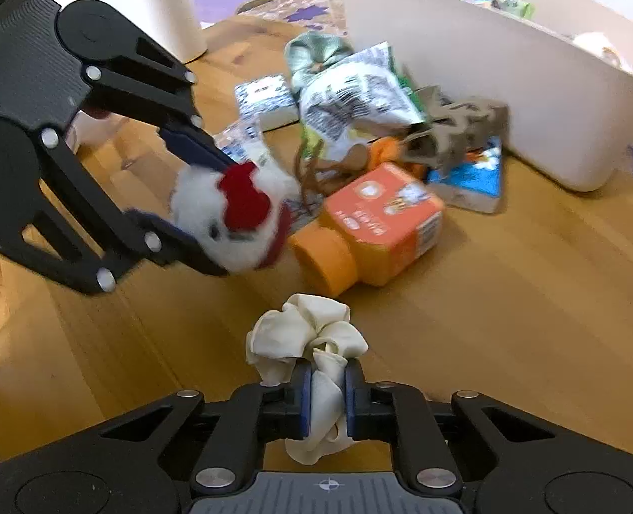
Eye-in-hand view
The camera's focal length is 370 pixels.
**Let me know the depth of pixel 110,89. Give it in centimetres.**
14

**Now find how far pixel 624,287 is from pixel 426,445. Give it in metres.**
0.23

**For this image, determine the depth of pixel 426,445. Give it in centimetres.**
6

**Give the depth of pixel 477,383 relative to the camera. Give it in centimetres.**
18

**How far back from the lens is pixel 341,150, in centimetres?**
25

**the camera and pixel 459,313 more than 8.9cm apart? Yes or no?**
yes

